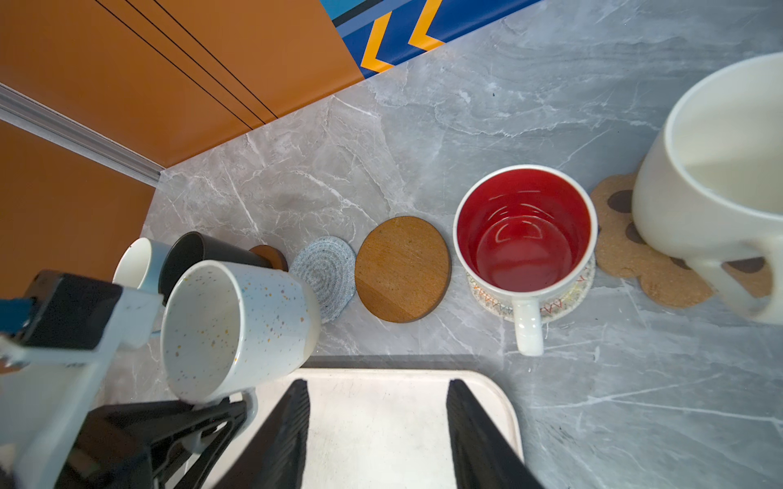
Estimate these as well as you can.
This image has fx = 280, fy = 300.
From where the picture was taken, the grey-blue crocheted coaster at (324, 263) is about 34.6cm away.
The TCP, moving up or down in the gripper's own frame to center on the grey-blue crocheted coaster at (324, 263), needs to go 9.7cm down.
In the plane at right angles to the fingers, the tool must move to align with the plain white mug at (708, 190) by 15.1cm to the right and 4.9cm up.
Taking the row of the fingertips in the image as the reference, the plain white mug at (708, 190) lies above it.
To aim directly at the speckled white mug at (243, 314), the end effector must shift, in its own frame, down.
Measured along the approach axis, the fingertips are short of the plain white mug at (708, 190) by 5.8cm.
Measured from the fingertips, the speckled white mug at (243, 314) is 11.9cm away.
